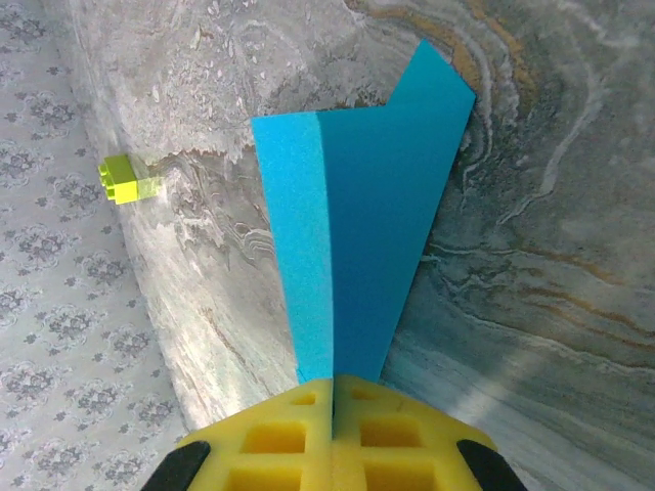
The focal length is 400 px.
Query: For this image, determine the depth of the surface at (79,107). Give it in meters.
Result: 0.522 m.
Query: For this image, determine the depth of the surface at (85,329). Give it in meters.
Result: 0.565 m.
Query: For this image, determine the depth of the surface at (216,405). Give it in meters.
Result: 0.374 m.
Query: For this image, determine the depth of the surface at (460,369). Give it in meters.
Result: 0.103 m.
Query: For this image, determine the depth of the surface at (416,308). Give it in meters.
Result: 0.110 m.
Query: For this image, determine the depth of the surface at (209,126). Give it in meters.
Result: 0.188 m.
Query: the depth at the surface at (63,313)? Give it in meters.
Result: 0.551 m.
